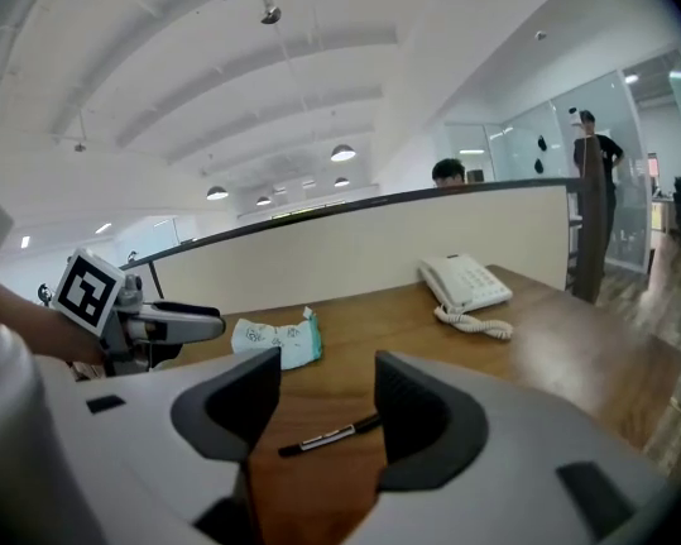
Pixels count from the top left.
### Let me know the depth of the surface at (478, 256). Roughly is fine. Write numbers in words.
Two feet

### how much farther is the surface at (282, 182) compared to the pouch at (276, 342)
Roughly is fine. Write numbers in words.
Fifteen feet

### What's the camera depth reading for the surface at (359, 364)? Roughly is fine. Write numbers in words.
One foot

